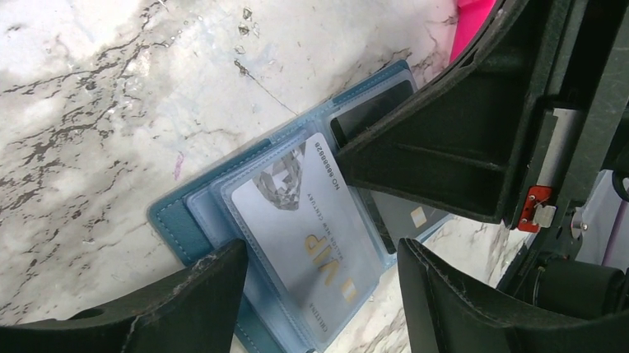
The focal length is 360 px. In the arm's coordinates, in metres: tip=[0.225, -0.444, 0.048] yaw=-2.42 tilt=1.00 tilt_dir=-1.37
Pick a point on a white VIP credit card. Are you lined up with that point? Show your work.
White VIP credit card: at (295, 203)
Where the gripper would land if lowered vertically: (303, 241)
Offset right in the image ≈ -0.003 m
Offset up in the image ≈ 0.018 m
Image right, in the arm's axes = (cos(yaw), sin(yaw)) = (cos(-2.42), sin(-2.42)) = (-0.751, -0.661)
Image up, in the arm's axes = (-sin(yaw), cos(yaw)) = (0.661, -0.751)
Move = offset right × image right + offset up × image up = -0.003 × (-0.751, -0.661) + 0.018 × (0.661, -0.751) = (0.014, -0.012) m
New position = tip + move = (0.225, -0.444) + (0.014, -0.012) = (0.239, -0.456) m
Length of the move = √(0.014² + (-0.012)²) = 0.018 m
Lined up (within 0.02 m)? 0.018 < 0.02, so yes
